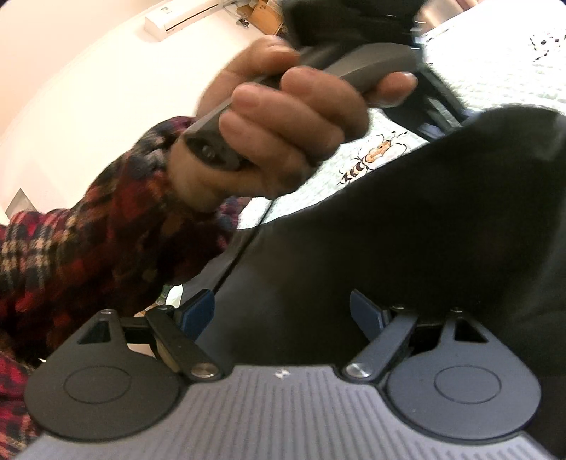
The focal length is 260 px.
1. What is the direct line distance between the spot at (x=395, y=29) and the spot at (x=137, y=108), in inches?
87.8 inches.
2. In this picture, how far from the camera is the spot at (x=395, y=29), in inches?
3.8 inches.
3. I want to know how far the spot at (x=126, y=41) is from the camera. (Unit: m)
1.643 metres.
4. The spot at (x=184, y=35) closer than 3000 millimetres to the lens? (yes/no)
Yes.
